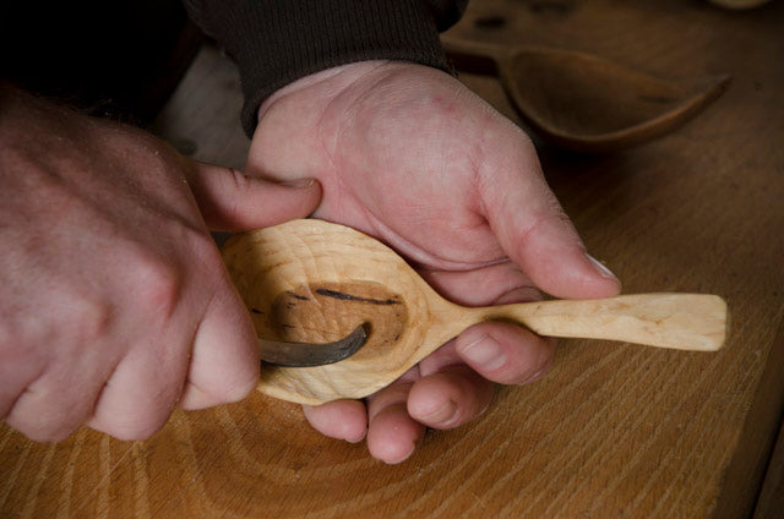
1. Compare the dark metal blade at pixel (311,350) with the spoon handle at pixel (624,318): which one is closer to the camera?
The spoon handle
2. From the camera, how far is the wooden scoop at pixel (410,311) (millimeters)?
362 mm
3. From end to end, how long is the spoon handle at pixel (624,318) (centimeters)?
7.6 cm
